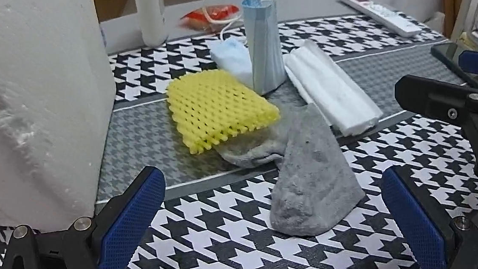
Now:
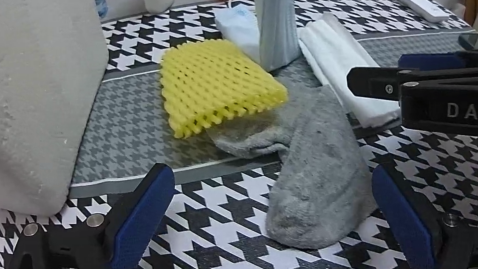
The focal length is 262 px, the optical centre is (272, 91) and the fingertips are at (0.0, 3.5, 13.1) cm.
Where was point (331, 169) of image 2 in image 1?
[320, 171]
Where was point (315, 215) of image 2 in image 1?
[310, 206]
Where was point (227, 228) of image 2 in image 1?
[237, 225]
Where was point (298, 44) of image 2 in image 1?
[284, 70]
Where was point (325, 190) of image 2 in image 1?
[317, 187]
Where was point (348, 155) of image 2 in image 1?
[333, 159]
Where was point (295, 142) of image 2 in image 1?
[289, 151]
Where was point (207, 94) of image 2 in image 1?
[214, 116]
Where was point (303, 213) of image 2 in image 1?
[300, 204]
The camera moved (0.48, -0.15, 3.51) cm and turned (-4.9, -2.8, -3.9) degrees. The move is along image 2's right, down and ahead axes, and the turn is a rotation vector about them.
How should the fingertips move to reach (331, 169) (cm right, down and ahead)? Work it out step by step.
In image 1: (320, 171)
Lens distortion: small
Without the rotation = (320, 171) rotated by (4.9, 2.8, 3.9) degrees = (327, 151)
Disparity in y = 151 - 169 = -18 px
Pixels from centre = 151 - 91 = 60 px
Depth = (focal length · move down - pixels from centre · move ahead) / disparity = (262 · (-0.15) - 60 · 3.51) / (-18) = (-39.3 - 210.6) / (-18) = -249.9 / (-18) = 13.9 cm
Right of the camera ≈ 3.3 cm
Down from the camera ≈ 4.4 cm
From the fingertips = (right, down, depth) - fingertips = (3.3, 4.4, 13.9) - (0.0, 3.5, 13.1) = (3.3, 0.9, 0.8) cm
Between the fingers? maybe
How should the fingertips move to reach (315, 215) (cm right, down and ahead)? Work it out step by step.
In image 1: (310, 206)
Lens distortion: large, but it has little effect on this depth
Without the rotation = (310, 206) rotated by (4.9, 2.8, 3.9) degrees = (315, 184)
Disparity in y = 184 - 215 = -31 px
Pixels from centre = 184 - 91 = 93 px
Depth = (focal length · move down - pixels from centre · move ahead) / disparity = (262 · (-0.15) - 93 · 3.51) / (-31) = (-39.3 - 326.43) / (-31) = -365.73 / (-31) = 11.8 cm
Right of the camera ≈ 2.1 cm
Down from the camera ≈ 6.1 cm
From the fingertips = (right, down, depth) - fingertips = (2.1, 6.1, 11.8) - (0.0, 3.5, 13.1) = (2.1, 2.6, -1.3) cm
Between the fingers? no
